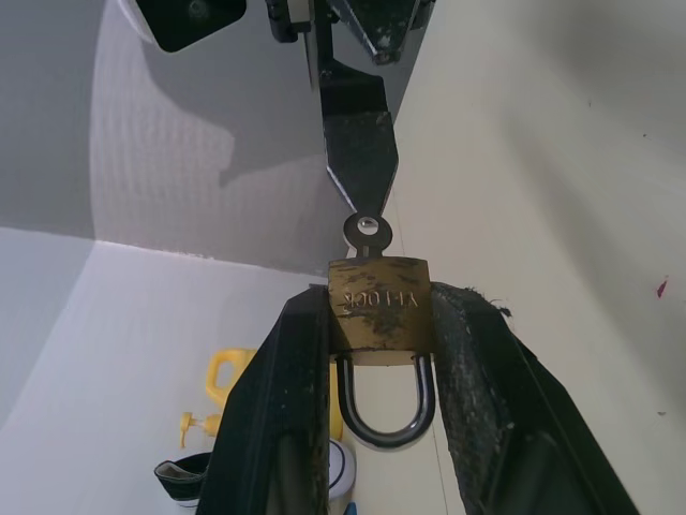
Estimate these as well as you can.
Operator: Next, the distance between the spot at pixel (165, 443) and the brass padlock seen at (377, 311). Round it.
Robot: 69 centimeters
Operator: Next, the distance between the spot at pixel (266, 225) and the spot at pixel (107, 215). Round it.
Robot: 30 centimeters
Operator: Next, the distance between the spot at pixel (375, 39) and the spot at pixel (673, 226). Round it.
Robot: 15 centimeters
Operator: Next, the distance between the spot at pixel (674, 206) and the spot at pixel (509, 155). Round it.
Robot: 14 centimeters
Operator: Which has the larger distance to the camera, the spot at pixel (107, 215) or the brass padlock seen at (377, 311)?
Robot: the spot at pixel (107, 215)
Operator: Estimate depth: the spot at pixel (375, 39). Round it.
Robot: 9 centimeters
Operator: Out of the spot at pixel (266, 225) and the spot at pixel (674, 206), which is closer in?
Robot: the spot at pixel (674, 206)
